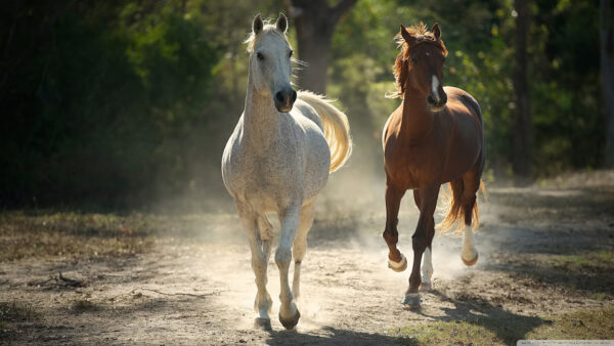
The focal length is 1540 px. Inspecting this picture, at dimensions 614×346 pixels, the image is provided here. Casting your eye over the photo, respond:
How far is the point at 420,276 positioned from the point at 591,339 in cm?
260

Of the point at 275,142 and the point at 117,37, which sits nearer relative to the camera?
the point at 275,142

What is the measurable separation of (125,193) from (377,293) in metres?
17.0

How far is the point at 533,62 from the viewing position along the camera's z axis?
57250 millimetres

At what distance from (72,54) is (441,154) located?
53.7ft

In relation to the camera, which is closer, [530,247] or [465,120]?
[465,120]

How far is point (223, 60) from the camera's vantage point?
53.2 m

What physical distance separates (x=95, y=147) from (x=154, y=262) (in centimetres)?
1206

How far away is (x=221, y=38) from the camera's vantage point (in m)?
55.3

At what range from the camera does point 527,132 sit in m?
41.4

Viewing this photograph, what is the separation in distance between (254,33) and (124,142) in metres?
19.6

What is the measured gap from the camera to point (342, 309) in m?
13.3

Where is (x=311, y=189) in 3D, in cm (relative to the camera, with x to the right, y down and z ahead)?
(4, 14, 1317)

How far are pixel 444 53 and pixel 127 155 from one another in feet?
58.1

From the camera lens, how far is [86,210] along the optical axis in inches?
1073

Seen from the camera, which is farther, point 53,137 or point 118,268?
point 53,137

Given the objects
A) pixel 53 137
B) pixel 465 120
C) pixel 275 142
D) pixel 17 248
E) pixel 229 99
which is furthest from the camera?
pixel 229 99

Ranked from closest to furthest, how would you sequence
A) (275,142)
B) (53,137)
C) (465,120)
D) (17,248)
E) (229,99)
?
(275,142), (465,120), (17,248), (53,137), (229,99)

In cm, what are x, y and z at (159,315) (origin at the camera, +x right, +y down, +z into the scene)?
(-121, 116, 1253)

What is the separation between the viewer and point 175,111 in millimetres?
34656

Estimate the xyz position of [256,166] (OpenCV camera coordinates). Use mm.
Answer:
(-390, -51, 11828)

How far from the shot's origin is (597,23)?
51.2 m

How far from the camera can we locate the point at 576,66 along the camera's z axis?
173ft
